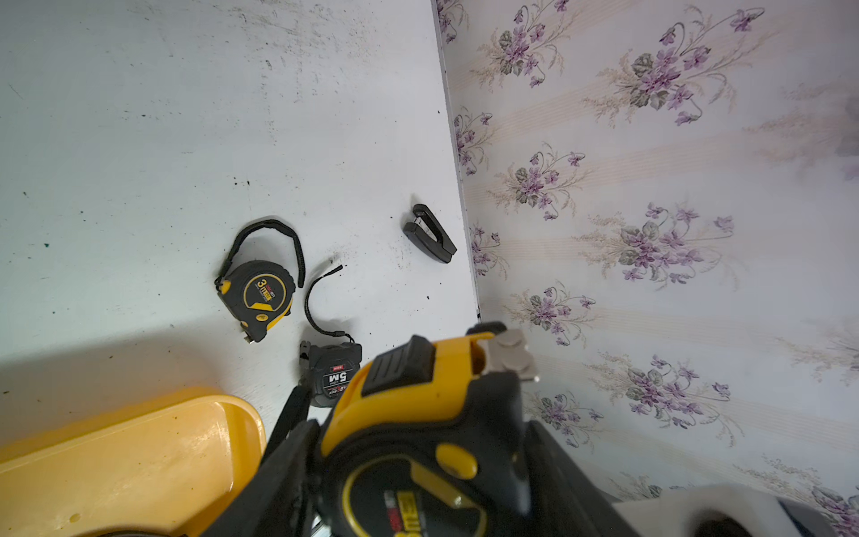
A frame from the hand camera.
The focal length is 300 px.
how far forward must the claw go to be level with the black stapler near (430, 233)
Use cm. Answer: 39.7 cm
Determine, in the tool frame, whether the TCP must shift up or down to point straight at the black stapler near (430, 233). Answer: down
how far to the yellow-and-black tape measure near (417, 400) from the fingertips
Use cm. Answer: 2.8 cm
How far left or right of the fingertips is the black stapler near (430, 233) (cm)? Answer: 0.9 cm to the right
